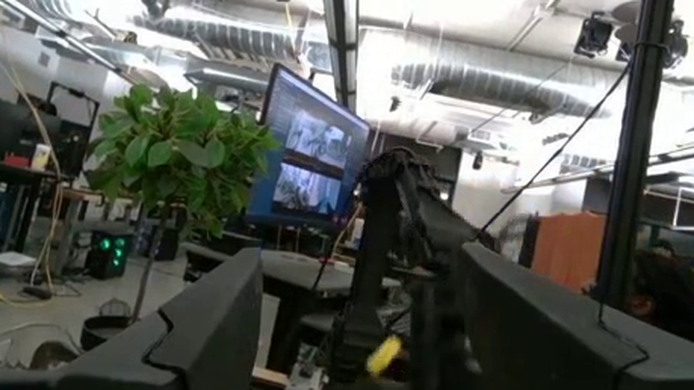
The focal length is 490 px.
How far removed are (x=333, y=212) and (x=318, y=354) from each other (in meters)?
0.931

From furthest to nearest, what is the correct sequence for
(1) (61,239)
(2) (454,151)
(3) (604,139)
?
1. (2) (454,151)
2. (3) (604,139)
3. (1) (61,239)

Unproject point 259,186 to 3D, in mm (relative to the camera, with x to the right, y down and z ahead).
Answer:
(-228, -22, 1249)

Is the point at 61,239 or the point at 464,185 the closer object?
the point at 61,239

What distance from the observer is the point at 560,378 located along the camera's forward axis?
7.3 cm

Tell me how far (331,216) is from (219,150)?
1.148 metres

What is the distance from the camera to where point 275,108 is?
1251 mm

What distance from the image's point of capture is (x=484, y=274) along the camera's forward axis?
94 mm

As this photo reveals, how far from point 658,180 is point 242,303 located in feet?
21.327

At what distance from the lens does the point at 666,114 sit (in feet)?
12.828

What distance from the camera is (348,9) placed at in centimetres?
284.4

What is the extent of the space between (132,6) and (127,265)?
2589mm

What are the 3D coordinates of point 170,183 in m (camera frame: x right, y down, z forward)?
(-0.201, -0.013, 0.542)

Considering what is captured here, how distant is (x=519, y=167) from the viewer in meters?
5.423

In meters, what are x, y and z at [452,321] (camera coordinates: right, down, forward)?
(0.103, 0.124, 0.495)

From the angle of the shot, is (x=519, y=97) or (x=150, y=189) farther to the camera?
(x=519, y=97)

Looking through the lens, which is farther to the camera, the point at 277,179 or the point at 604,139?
the point at 604,139

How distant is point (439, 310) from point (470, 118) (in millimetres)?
4966

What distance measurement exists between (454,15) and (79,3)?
11.249 ft

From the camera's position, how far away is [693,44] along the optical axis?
3610mm

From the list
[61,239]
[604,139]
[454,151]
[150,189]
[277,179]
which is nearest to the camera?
[150,189]

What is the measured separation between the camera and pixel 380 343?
0.752 metres

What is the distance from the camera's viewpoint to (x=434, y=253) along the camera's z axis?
52.9cm
